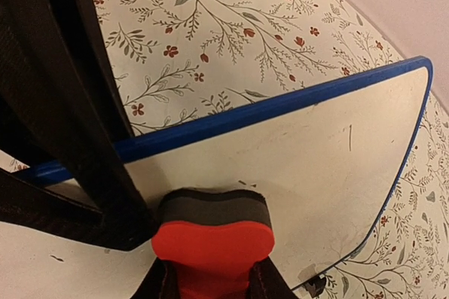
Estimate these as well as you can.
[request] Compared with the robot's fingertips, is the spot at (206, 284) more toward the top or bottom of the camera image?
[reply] The spot at (206, 284) is closer to the bottom edge than the robot's fingertips.
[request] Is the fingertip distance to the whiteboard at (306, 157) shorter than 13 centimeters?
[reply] Yes
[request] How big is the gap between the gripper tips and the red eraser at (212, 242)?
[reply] I estimate 29 millimeters.
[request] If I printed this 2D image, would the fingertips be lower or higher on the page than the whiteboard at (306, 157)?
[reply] In the 2D image, the fingertips appear lower than the whiteboard at (306, 157).
